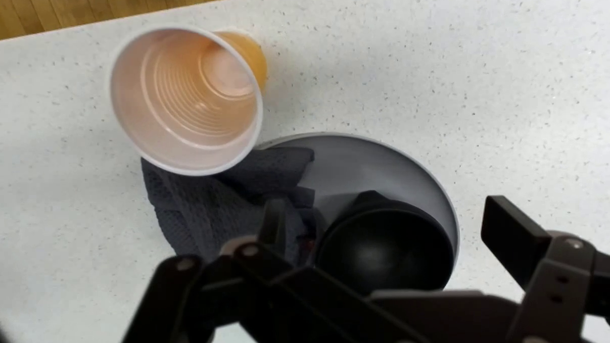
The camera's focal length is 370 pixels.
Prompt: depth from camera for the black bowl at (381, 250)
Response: 35.3 centimetres

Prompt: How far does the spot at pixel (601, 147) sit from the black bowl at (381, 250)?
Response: 22.3 centimetres

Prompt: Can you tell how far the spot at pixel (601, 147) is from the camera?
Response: 33.2 centimetres

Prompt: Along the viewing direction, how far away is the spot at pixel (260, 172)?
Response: 32.2 centimetres

